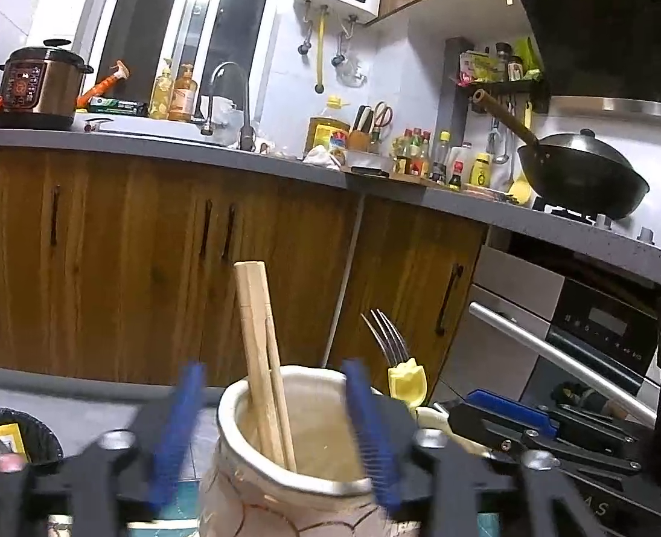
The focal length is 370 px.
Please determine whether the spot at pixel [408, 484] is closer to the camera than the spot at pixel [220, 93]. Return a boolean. true
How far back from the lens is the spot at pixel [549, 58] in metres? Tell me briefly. About 0.901 m from the camera.
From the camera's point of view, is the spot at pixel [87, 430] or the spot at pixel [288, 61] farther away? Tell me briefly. The spot at pixel [288, 61] is the farther one.
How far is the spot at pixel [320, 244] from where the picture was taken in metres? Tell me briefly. Maybe 1.085 m.
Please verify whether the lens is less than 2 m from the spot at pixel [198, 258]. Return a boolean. true
